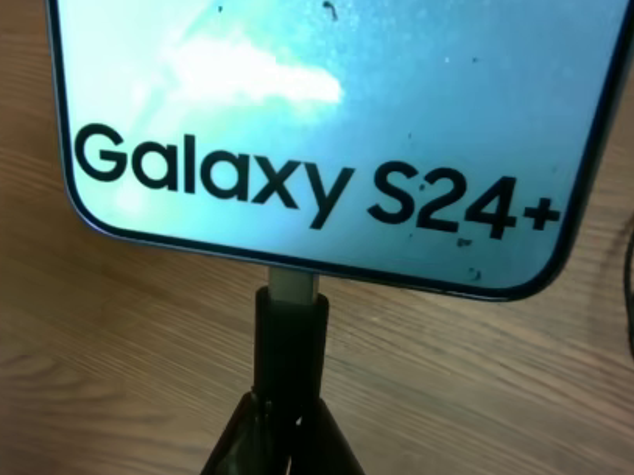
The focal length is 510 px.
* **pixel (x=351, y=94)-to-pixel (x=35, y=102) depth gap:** 42.2 centimeters
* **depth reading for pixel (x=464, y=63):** 6.2 centimeters
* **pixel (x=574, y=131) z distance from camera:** 6.4 centimeters
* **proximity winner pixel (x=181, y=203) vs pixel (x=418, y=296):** pixel (x=181, y=203)
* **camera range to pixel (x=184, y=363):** 40.7 centimeters
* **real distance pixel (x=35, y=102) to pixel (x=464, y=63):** 53.2 centimeters
